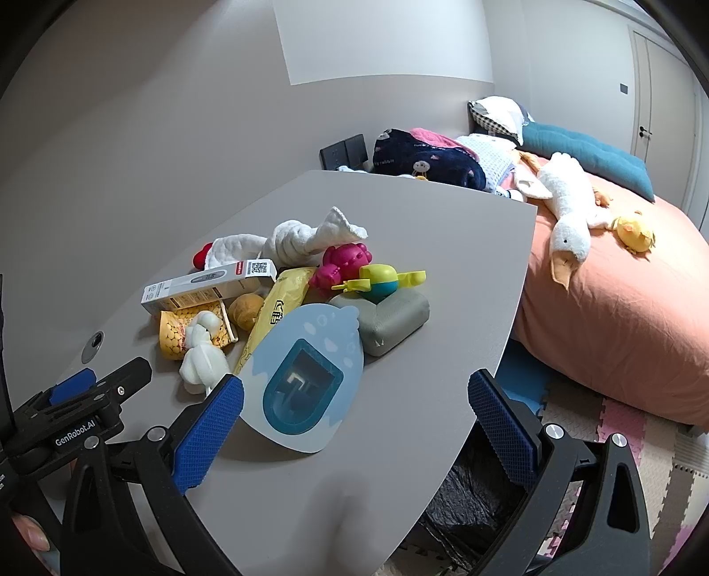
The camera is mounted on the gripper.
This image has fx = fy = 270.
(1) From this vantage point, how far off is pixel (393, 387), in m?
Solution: Around 0.192 meters.
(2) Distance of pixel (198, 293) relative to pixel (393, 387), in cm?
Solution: Estimated: 21.0 centimeters.
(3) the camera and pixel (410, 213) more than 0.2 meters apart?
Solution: yes
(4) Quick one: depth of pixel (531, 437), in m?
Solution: About 0.062 meters from the camera.
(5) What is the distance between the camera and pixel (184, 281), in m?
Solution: That's 0.251 meters.
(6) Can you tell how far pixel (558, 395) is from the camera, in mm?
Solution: 769 millimeters from the camera.
